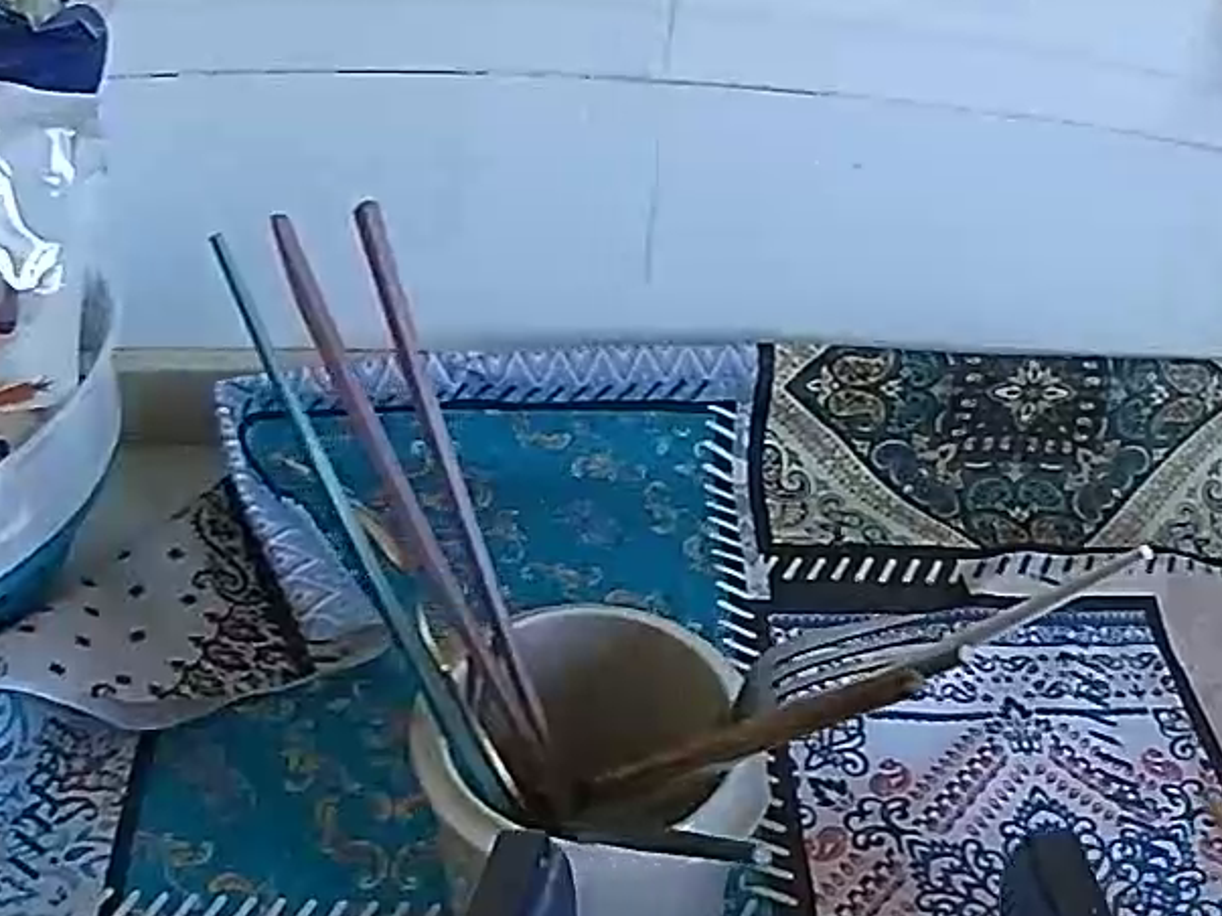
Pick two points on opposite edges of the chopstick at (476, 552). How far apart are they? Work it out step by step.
Real size ≈ 16.5 cm
Edge pixels: (361, 203), (548, 770)
Size in pixels = √((548 - 361)² + (770 - 203)²) = 597 px
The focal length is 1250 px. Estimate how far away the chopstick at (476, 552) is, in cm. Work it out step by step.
Distance from the camera = focal length × real size / size in pixels = 1250 × 16.5 / 597 = 34.5 cm
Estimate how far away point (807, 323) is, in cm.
54.0
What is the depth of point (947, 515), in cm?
56.1
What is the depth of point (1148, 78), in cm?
47.5
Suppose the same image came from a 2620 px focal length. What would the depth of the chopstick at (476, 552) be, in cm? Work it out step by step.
Distance from the camera = focal length × real size / size in pixels = 2620 × 16.5 / 597 = 72.4 cm
